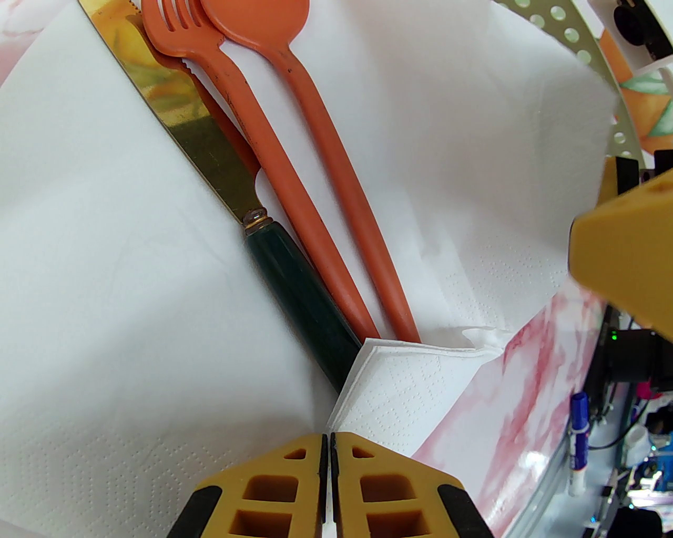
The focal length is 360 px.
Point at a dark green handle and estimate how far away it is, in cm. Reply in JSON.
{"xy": [299, 293], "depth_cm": 8.9}
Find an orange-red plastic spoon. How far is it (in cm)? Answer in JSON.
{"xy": [253, 21], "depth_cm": 8.8}
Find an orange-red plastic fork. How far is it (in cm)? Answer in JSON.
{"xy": [208, 58], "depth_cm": 7.9}
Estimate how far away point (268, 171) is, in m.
0.090
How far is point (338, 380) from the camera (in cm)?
9.4
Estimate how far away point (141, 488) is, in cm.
6.4
